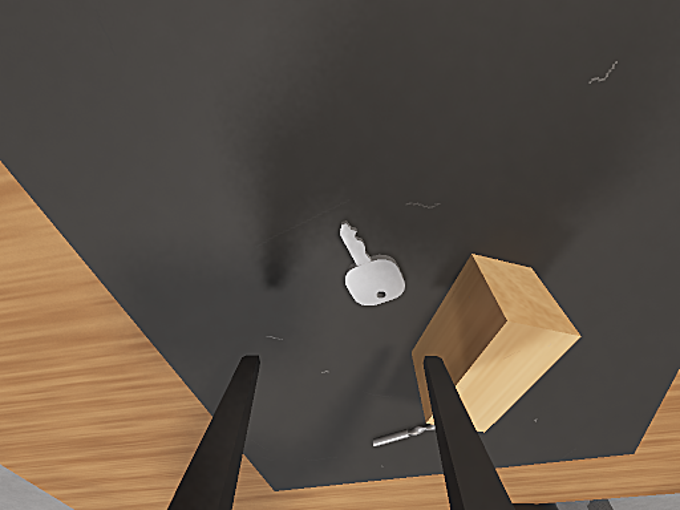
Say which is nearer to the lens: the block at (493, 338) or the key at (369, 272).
The block.
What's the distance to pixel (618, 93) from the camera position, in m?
0.104 m.
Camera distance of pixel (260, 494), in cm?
27.6 cm.
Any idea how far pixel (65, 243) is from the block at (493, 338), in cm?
16.2 cm.
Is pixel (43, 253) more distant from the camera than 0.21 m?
No.
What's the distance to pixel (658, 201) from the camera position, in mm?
125 mm.
